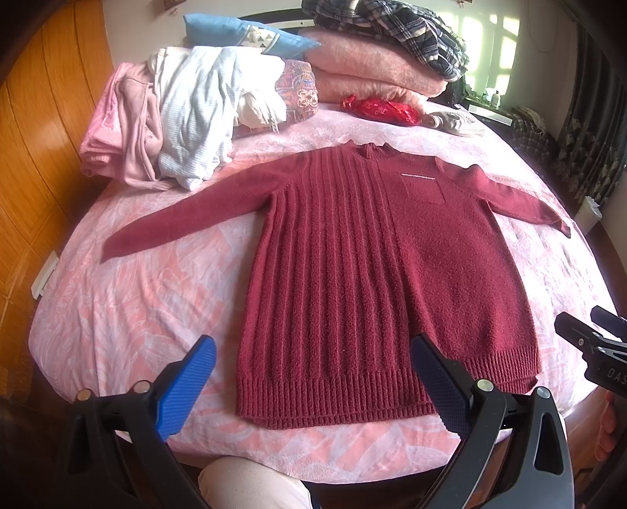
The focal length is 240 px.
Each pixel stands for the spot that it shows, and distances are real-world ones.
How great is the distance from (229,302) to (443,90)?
101.9cm

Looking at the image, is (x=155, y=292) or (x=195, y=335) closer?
(x=195, y=335)

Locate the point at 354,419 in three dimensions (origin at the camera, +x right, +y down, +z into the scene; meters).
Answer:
(0.048, 0.174, 0.229)

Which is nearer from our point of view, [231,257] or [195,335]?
[195,335]

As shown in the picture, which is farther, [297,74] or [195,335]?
[297,74]

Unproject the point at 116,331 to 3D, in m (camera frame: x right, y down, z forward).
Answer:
(-0.335, 0.113, 0.297)

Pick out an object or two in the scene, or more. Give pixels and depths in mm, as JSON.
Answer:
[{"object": "pink bed", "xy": [129, 313], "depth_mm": 317}, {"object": "dark red knitted sweater", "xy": [376, 266], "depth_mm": 349}, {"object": "red pouch", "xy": [380, 110], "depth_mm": 691}]

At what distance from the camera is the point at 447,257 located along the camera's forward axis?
0.355m

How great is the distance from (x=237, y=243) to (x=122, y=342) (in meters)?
0.268

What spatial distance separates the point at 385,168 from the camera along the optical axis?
498 mm

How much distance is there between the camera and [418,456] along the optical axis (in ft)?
0.644

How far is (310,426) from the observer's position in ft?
0.738

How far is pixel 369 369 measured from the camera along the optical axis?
265 mm

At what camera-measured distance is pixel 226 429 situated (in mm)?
223

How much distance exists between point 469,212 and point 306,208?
33.1cm

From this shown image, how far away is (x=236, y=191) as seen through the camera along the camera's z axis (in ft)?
1.536

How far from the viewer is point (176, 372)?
76 millimetres
